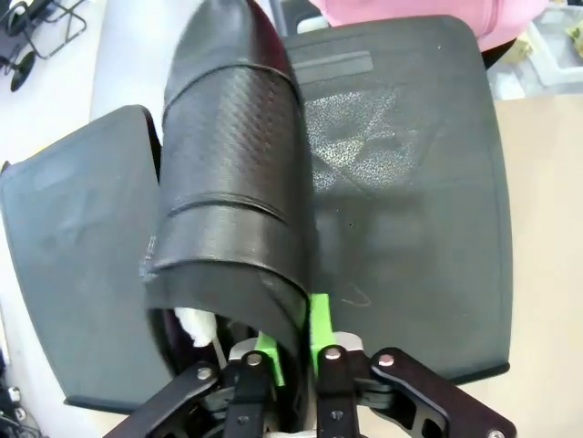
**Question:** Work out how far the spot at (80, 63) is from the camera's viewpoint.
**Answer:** 63.3 in

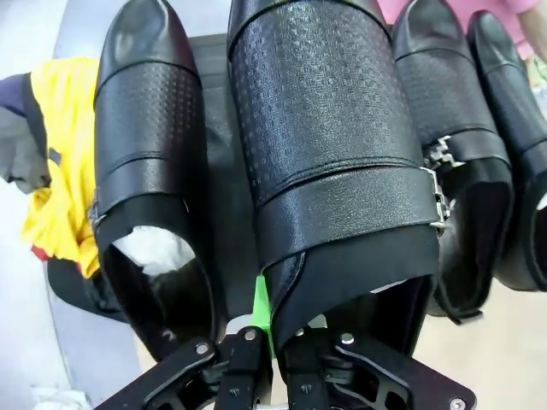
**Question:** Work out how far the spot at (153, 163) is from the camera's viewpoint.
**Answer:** 6.2 in

